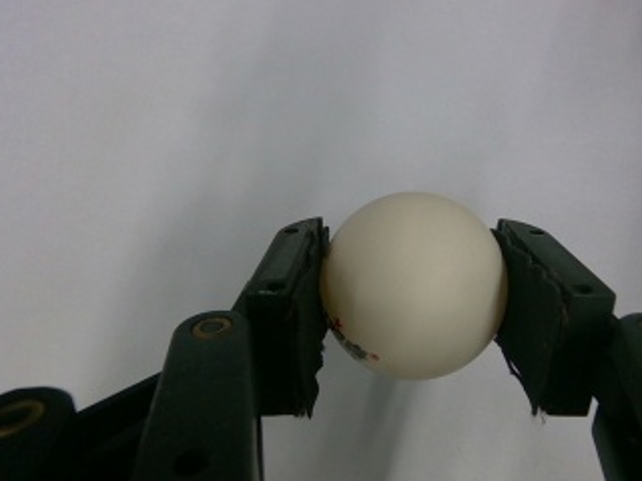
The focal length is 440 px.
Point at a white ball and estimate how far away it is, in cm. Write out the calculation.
Pixel: (412, 279)
Edge pixels: (384, 197), (443, 374)
Span in pixels = sqrt((443 - 384)^2 + (374 - 197)^2) = 187 px
True span ≈ 3.2 cm
Depth = focal length * true span / span in pixels = 440 * 3.2 / 187 = 7.5 cm
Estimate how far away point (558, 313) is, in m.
0.063
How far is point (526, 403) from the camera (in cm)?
14.9
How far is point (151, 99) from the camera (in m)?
0.173
